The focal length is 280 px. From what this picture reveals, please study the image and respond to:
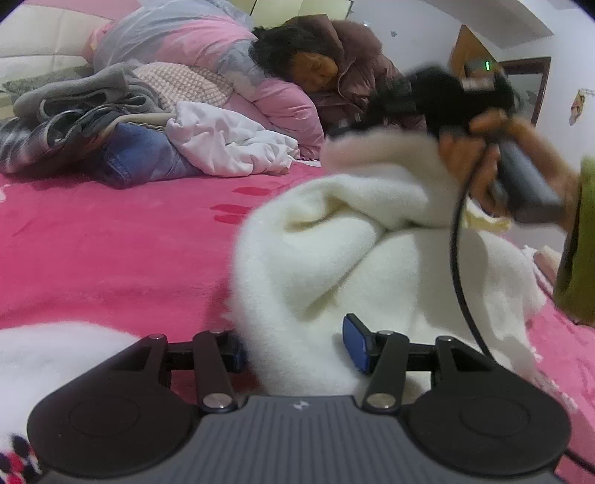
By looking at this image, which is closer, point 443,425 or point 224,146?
point 443,425

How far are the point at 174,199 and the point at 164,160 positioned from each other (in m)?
0.084

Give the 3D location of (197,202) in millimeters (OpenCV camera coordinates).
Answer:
(-113, -58, 291)

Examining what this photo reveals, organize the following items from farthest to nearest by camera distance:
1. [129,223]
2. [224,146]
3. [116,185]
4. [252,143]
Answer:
[252,143]
[224,146]
[116,185]
[129,223]

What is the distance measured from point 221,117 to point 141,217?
240 mm

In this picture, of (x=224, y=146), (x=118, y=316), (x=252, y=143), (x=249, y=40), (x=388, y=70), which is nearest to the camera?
(x=118, y=316)

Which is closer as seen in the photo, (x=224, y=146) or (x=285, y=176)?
(x=224, y=146)

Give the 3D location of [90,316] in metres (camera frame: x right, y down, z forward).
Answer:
(-0.112, 0.033, 0.116)

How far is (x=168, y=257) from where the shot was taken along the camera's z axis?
0.610 ft

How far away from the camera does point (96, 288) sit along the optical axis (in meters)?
0.132

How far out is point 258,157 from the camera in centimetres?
45.4

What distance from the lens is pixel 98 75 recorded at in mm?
237

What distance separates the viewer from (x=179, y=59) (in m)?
0.530

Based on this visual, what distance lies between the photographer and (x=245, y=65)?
554mm

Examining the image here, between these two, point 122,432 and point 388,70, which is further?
point 388,70

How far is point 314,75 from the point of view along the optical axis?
2.049ft

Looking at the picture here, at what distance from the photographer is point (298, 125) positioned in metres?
0.663

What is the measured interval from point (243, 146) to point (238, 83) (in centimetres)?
26.8

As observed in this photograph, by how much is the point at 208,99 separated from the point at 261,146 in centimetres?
24.7

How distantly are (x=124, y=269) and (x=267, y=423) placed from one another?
0.153m

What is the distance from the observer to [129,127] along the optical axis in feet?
0.828

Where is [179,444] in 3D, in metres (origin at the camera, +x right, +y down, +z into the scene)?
(-0.024, 0.038, 0.043)

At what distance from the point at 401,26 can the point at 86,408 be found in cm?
297.4
